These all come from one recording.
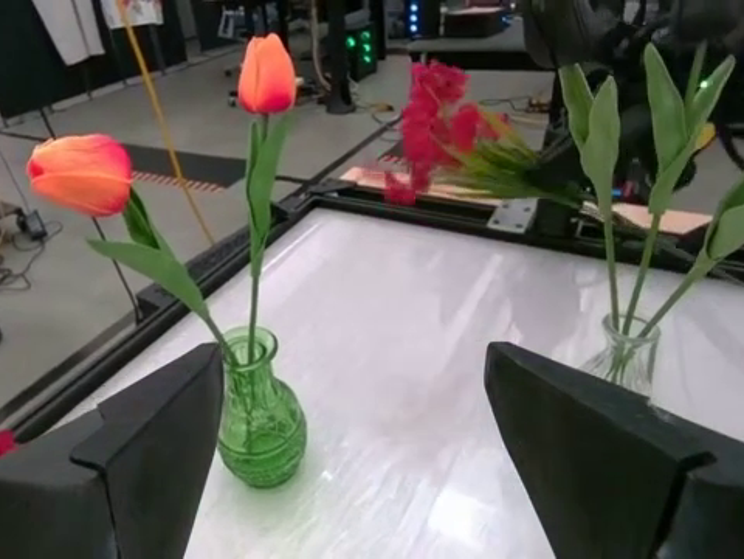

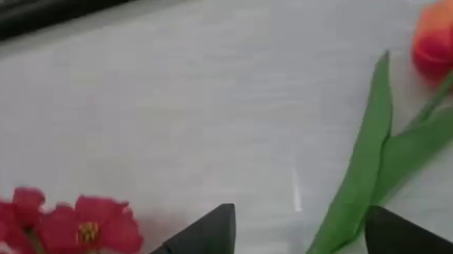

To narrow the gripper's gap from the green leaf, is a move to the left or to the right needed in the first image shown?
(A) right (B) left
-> (B) left
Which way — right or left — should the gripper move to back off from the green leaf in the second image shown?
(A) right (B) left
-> (B) left
